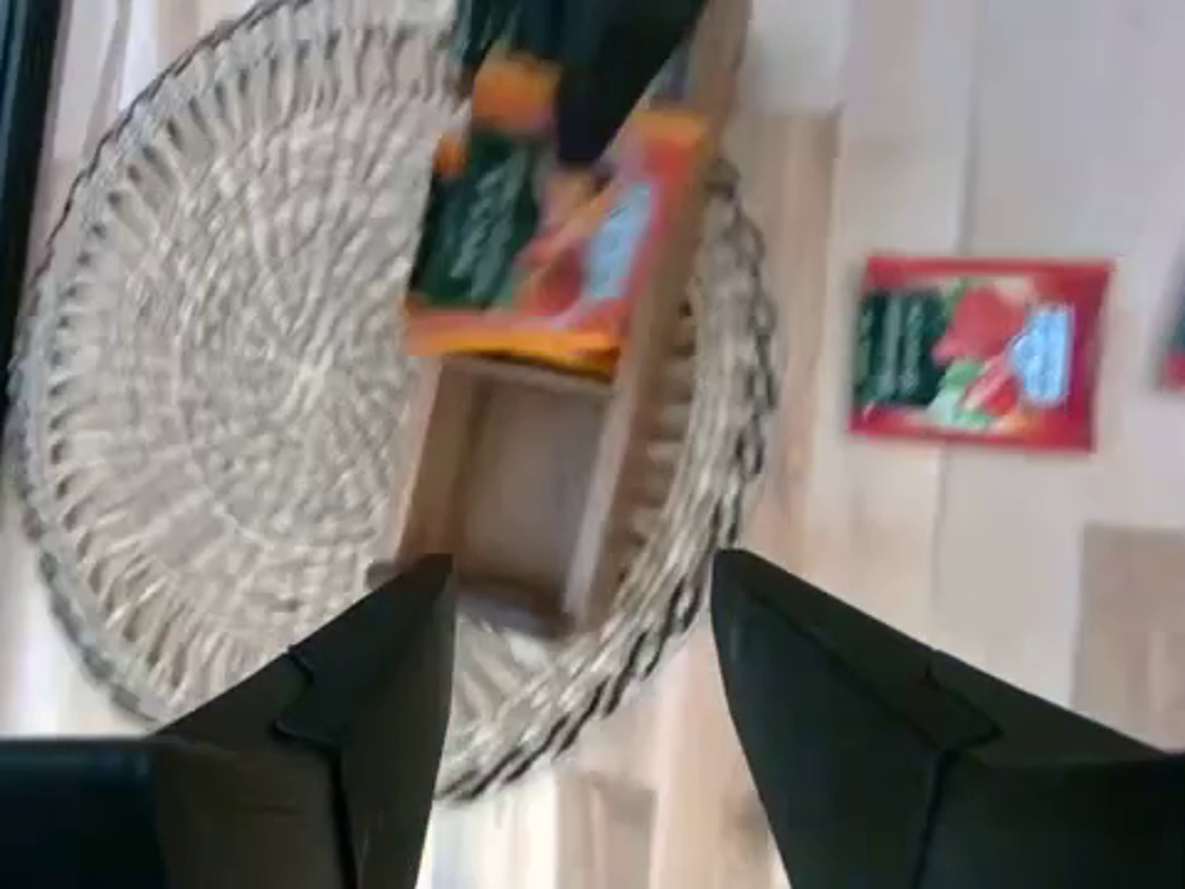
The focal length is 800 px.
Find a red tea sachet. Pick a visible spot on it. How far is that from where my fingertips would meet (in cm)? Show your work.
Where the fingertips would meet: pixel (589, 592), depth ≈ 11.0 cm
Red tea sachet: pixel (973, 371), depth ≈ 27.3 cm
Forward = object depth − fingertip depth = 27.3 − 11.0 = 16.3 cm
Right of the fingertips ≈ 14.7 cm
Down from the fingertips ≈ -4.7 cm
Straight-line distance = √(forward² + right² + down²) = √(16.3² + 14.7² + (-4.7)²) = 22.4 cm
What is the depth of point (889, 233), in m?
0.288
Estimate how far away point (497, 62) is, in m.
0.253
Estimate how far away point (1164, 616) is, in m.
0.253
